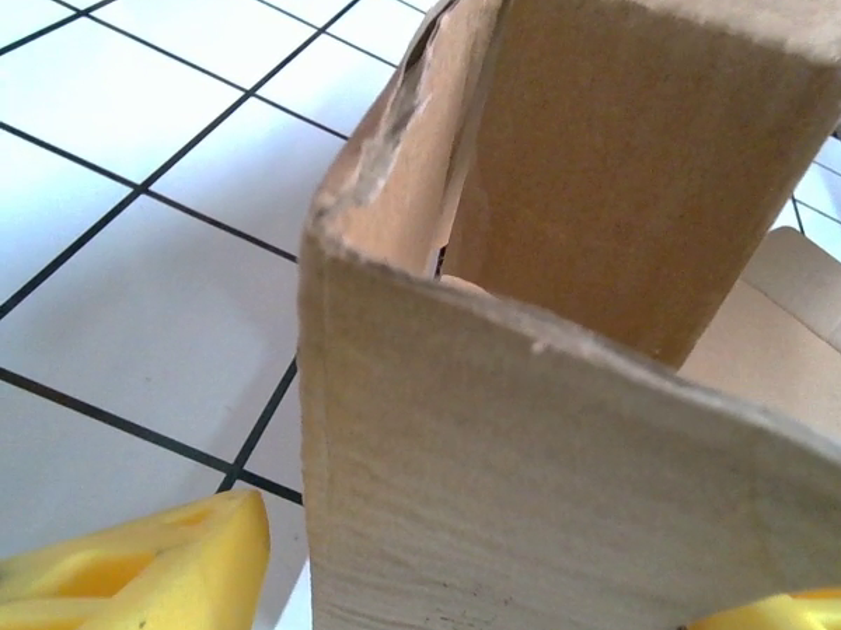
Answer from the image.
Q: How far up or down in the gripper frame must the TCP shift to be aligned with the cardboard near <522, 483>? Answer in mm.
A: Up: 32 millimetres.
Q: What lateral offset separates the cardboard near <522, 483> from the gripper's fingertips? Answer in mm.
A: Right: 6 millimetres.
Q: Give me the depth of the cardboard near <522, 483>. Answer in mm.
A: About 56 millimetres.
